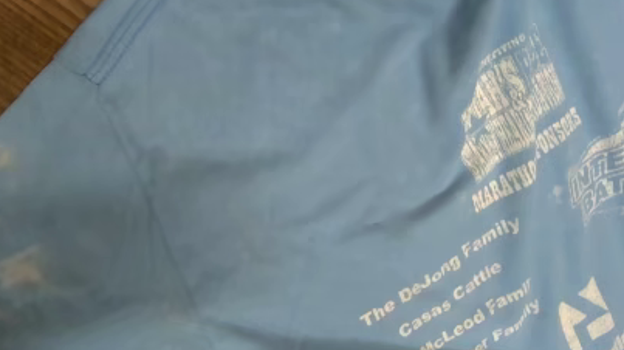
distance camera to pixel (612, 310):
35.0cm
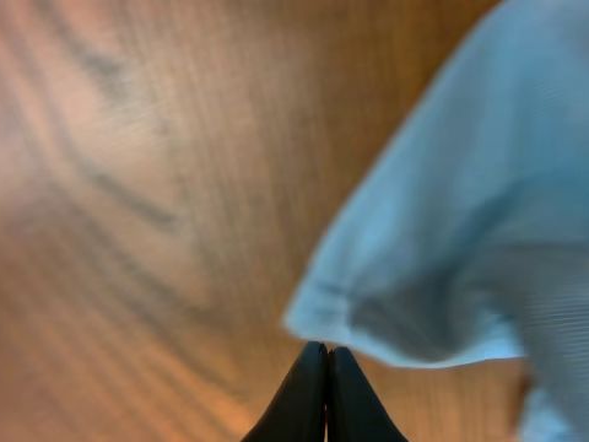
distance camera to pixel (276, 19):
8.4cm
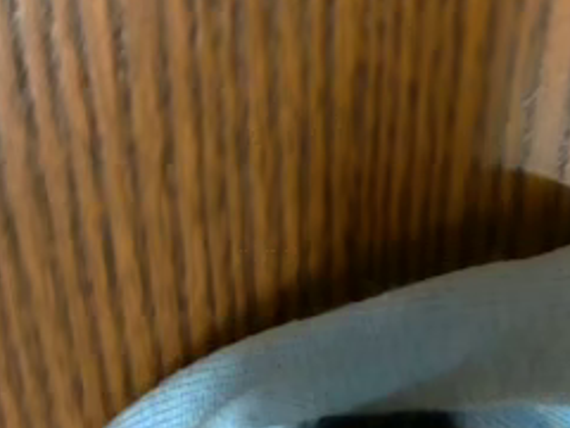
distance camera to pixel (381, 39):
7.7cm
